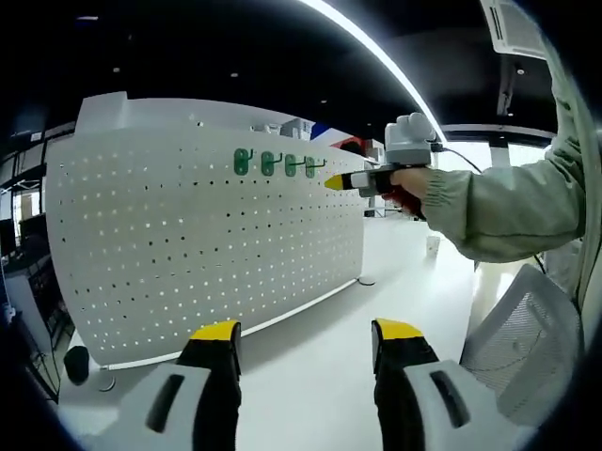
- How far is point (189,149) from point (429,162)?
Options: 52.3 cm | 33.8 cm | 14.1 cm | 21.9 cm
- 33.8 cm
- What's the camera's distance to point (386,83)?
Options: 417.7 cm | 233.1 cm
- 233.1 cm
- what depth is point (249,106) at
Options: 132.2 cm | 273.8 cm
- 273.8 cm
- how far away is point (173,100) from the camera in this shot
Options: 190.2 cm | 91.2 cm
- 190.2 cm
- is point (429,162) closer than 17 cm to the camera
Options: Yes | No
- No
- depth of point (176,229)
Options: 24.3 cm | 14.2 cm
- 24.3 cm
